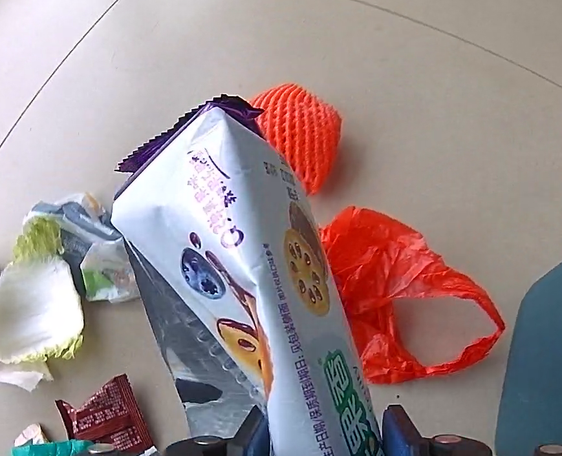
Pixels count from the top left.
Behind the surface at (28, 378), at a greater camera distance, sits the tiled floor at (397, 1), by 23 centimeters.
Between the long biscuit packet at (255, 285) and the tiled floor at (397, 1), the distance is 54 centimeters.
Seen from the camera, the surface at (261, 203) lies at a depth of 13 centimeters.
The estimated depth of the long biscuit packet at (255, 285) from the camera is 12 centimeters.
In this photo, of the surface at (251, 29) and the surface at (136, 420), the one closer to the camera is the surface at (136, 420).
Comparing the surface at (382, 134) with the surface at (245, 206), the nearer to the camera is the surface at (245, 206).
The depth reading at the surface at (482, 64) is 51 centimeters.
